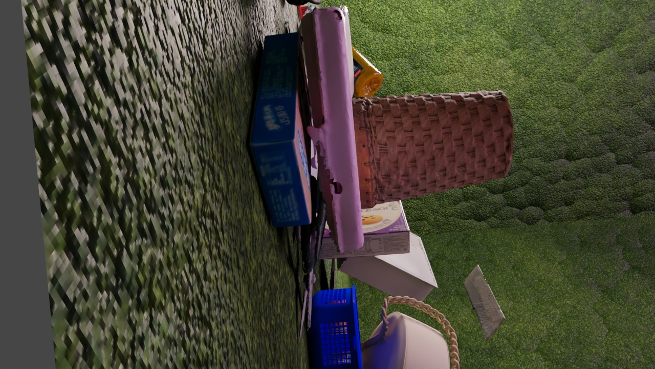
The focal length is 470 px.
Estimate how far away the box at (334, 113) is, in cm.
42.7
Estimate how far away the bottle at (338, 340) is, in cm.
68.6
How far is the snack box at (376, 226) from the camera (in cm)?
74.8
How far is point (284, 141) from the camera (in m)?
0.372
